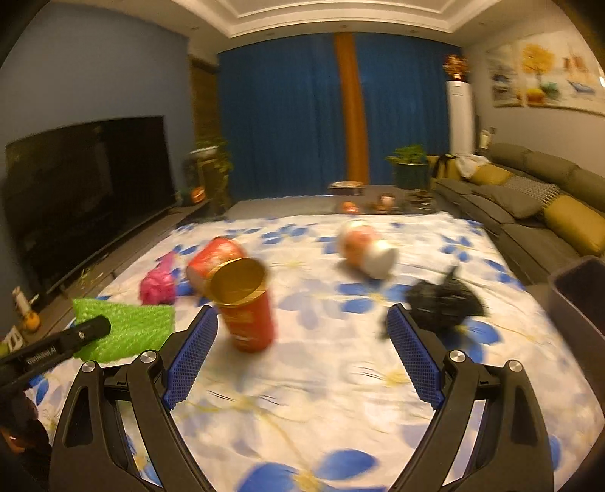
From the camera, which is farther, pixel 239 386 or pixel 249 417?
pixel 239 386

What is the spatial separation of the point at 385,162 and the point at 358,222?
301.5 centimetres

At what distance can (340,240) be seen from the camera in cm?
35.5

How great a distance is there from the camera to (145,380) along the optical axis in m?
0.055

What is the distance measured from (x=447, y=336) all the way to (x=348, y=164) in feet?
10.227

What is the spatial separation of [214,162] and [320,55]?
212.7 cm

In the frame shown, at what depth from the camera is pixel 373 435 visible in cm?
13.7

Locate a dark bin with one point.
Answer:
[582,295]

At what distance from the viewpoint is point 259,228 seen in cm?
55.8

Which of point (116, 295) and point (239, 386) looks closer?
point (239, 386)

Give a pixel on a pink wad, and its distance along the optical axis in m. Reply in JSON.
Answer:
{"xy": [157, 284], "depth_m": 0.291}

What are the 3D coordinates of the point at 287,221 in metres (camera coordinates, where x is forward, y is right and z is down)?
(0.581, -0.032, -0.064)

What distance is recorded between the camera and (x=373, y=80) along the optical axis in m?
2.462

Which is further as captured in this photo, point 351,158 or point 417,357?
point 351,158

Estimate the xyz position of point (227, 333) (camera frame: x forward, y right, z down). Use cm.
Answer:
(25.9, -8.8, 10.4)

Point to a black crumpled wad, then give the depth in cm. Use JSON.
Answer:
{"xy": [442, 303], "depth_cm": 20.4}

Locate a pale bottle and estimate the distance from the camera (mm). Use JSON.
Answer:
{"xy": [367, 246], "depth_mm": 320}

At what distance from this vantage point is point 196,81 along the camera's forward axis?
218.3cm

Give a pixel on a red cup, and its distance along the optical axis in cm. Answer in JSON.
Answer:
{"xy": [246, 303], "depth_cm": 19.1}

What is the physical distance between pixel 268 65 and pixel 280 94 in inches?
20.60

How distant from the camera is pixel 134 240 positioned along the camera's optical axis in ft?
4.369

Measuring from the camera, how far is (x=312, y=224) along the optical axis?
1.779ft
